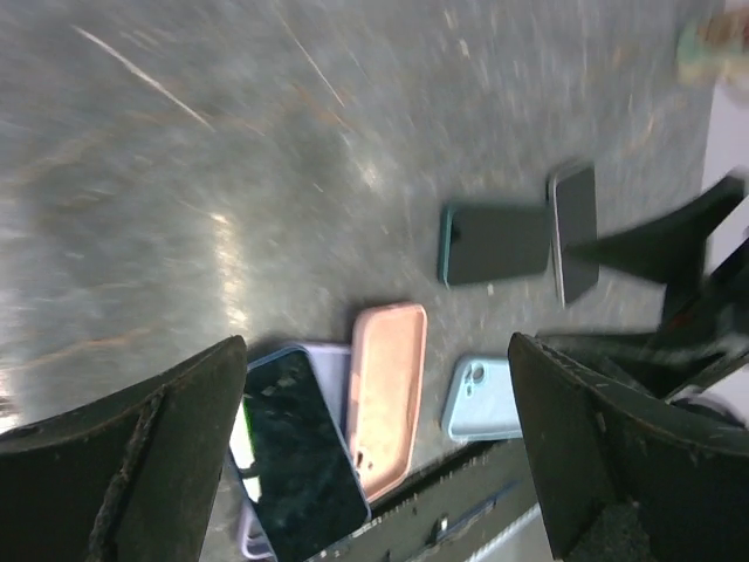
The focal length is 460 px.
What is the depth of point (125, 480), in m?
0.08
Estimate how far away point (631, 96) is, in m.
0.51
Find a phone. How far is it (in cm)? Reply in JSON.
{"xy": [574, 182], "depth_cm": 45.9}
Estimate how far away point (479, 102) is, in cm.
37.3
